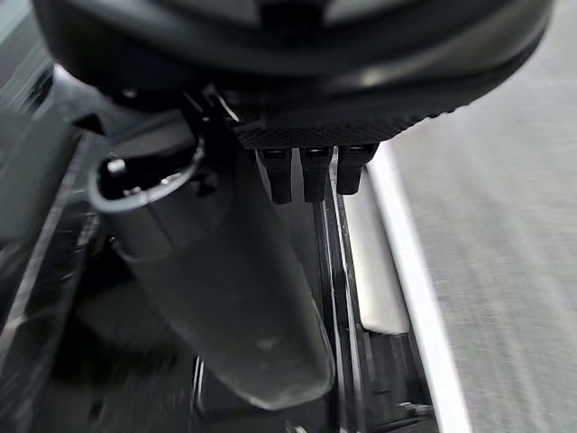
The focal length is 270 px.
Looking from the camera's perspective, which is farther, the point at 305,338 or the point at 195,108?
the point at 305,338

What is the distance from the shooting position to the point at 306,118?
0.06 m

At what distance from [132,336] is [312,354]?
0.13 meters

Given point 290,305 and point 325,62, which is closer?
point 325,62

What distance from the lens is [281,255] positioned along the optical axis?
3.13 inches

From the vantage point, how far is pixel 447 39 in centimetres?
4.8

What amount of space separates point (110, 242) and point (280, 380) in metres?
0.14

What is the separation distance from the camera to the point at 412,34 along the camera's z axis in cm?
4.7

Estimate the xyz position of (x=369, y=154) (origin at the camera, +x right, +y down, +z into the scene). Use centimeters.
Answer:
(3.1, -2.7, 10.9)

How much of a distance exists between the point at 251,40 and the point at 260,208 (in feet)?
0.12

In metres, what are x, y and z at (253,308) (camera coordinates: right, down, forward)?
(-0.011, 0.023, 0.074)

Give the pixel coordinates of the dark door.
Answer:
(54, 271)

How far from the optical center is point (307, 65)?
0.05 metres

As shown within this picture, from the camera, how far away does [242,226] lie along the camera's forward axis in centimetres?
6.1

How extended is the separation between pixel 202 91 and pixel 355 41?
1.19 inches

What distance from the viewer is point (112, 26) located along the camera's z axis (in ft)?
0.14

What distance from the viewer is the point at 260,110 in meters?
0.06

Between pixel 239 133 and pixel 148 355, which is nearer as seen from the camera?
pixel 239 133
